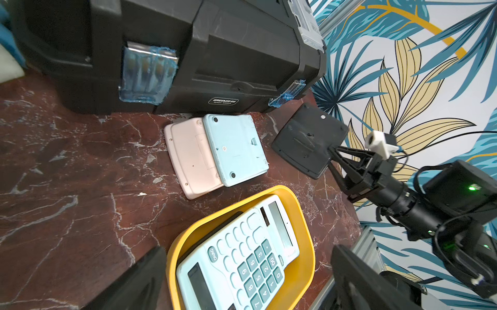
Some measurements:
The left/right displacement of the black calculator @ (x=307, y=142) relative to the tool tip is 12.7 centimeters right.
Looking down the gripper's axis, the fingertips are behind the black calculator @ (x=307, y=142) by 28.4 centimeters.
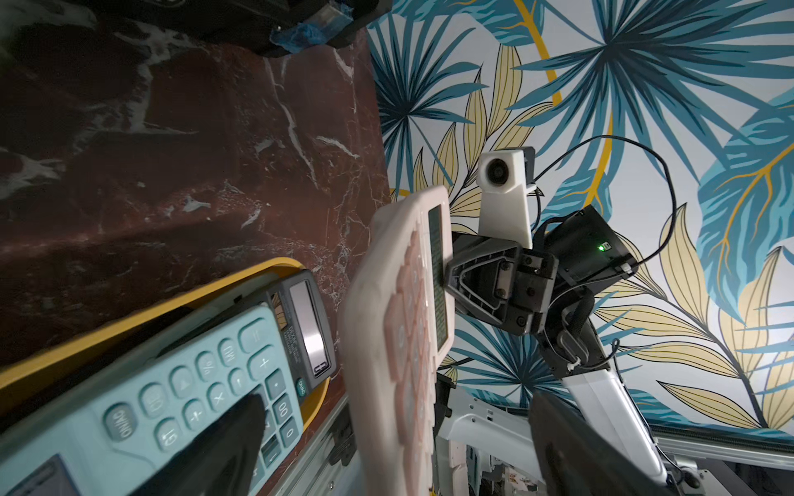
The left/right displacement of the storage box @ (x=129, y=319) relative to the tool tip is 15.3 centimeters left.
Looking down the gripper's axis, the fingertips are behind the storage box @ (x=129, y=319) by 6.2 centimeters.
